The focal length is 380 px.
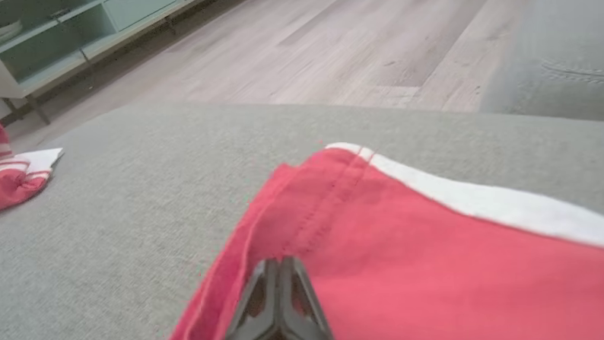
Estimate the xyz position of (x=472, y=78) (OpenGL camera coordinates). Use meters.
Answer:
(0.443, 0.232, -1.064)

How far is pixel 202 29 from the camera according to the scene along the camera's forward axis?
2249 mm

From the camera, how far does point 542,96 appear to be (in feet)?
1.17

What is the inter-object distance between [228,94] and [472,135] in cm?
123.9

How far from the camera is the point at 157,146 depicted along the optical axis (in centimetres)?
30.4

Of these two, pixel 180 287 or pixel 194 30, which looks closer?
pixel 180 287

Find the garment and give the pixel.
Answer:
(471, 278)

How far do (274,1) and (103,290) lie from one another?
239.1 centimetres

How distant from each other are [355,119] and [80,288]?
198mm

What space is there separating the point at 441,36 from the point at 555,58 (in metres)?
1.05

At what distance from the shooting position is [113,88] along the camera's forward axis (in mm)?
1790

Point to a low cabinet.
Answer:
(90, 19)

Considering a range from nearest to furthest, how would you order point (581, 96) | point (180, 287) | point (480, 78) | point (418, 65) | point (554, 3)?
point (180, 287)
point (581, 96)
point (554, 3)
point (480, 78)
point (418, 65)

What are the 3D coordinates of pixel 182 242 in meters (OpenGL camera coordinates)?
(-0.062, -0.037, -0.187)

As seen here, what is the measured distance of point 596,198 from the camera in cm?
15.6

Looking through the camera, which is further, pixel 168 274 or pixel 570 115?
pixel 570 115

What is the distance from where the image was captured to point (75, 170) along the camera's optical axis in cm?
30.8

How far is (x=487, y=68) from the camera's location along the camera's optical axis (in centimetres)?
108.8

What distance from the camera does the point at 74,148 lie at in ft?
1.16
